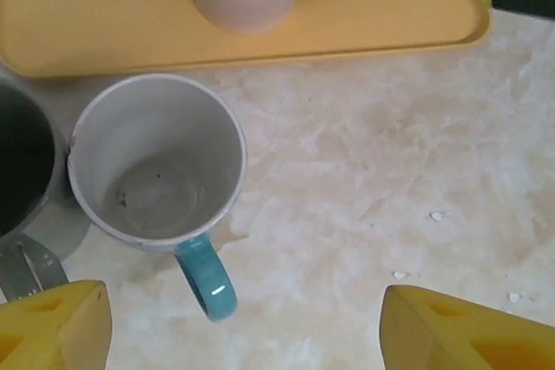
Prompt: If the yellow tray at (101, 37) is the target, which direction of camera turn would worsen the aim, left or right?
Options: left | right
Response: right

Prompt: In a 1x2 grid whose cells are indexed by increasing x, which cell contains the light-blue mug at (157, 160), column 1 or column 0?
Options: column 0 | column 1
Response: column 0

